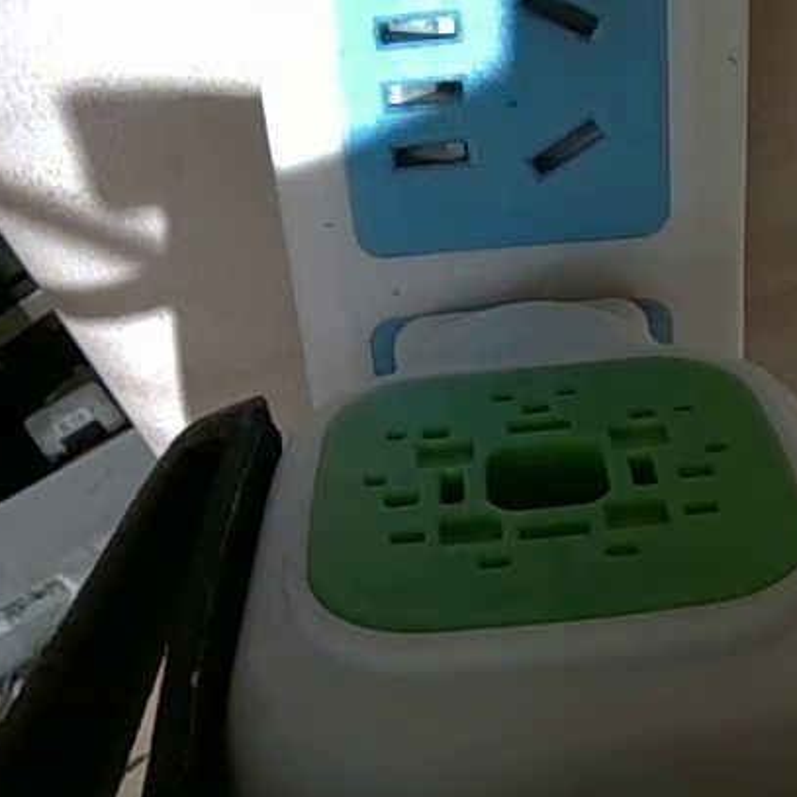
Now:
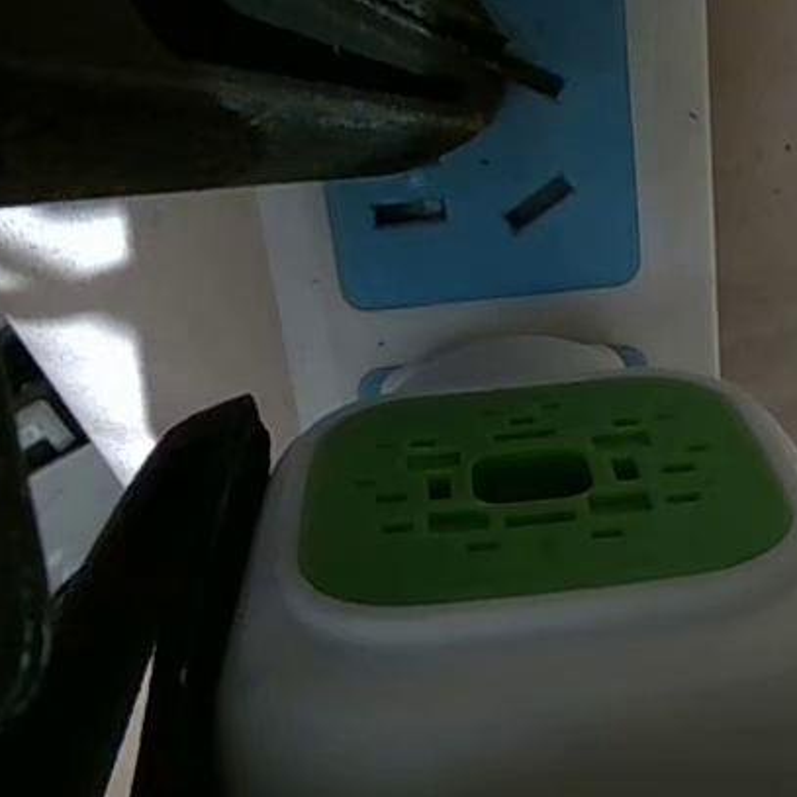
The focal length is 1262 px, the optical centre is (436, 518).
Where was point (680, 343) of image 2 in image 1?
[703, 306]
